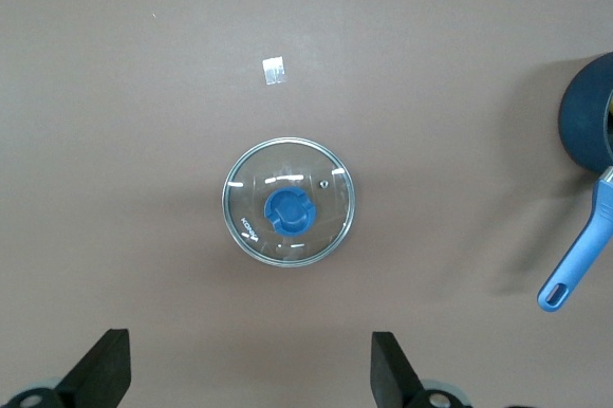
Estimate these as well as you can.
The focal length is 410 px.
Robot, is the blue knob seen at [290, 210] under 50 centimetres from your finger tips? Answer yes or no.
yes
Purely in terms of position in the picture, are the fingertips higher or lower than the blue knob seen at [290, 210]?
lower
